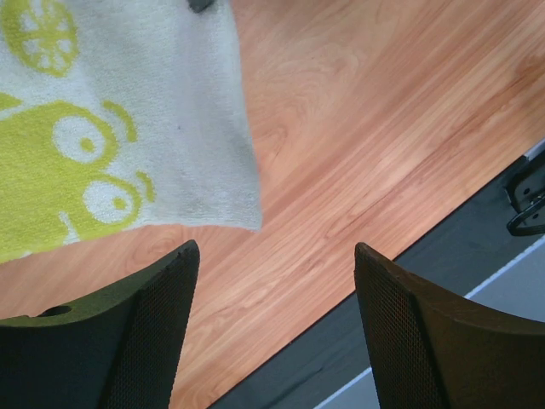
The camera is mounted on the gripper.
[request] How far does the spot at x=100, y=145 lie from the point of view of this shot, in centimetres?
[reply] 16.3
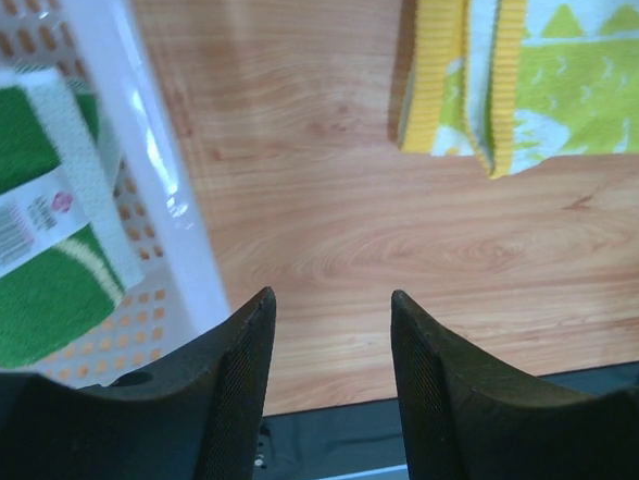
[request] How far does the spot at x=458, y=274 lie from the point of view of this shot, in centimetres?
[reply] 32.8
